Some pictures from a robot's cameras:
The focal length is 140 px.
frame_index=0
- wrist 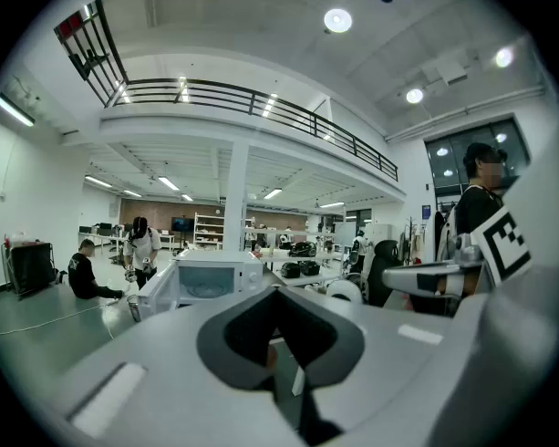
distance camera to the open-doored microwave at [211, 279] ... 76 cm
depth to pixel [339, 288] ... 88 cm
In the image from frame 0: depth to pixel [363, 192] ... 411 cm
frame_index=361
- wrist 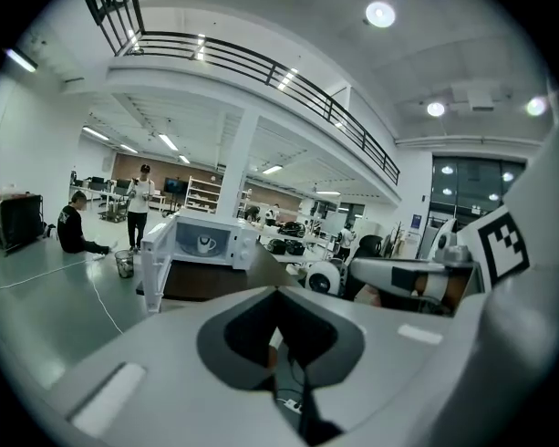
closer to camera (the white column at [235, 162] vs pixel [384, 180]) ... The white column at [235, 162]
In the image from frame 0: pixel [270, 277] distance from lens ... 113 cm
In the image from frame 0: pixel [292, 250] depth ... 222 cm
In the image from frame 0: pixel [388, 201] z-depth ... 437 cm
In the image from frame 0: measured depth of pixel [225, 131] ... 159 cm
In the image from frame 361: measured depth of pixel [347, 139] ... 214 cm
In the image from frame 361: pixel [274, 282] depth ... 71 cm
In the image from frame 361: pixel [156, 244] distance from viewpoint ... 29 cm
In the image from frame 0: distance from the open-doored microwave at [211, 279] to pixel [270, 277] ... 52 cm
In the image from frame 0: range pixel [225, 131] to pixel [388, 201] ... 556 cm
